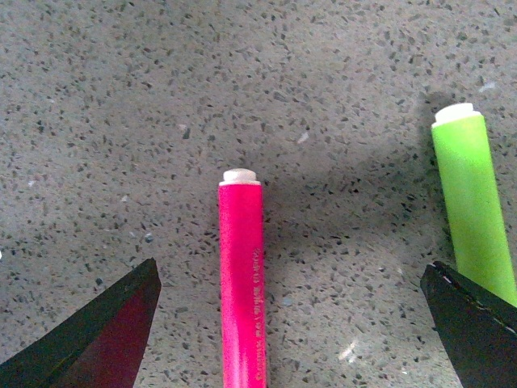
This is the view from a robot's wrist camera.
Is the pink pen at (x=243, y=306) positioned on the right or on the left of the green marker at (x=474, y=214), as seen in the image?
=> left
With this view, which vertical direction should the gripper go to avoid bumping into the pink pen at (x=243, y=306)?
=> up
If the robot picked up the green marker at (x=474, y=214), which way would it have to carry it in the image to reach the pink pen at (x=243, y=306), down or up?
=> down
